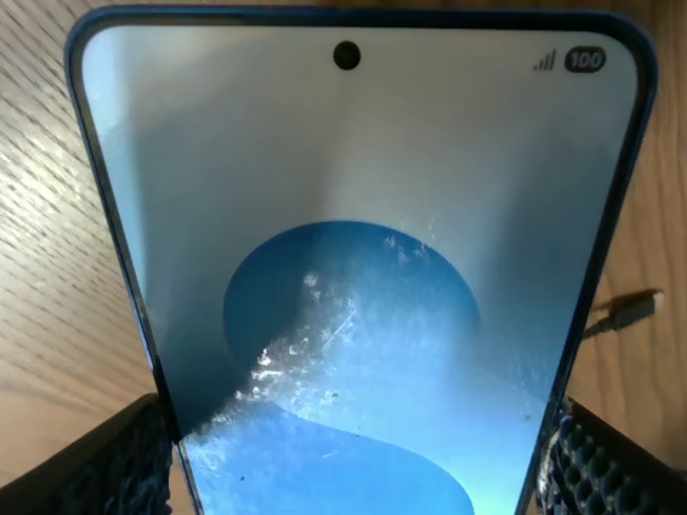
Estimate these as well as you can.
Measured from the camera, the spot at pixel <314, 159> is 6.3 cm away.
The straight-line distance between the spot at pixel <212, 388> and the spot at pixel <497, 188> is 6.0 cm.
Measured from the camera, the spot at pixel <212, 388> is 8.5 cm away.
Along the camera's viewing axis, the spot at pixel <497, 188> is 6.3 cm out.
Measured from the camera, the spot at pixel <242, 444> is 9.1 cm away.
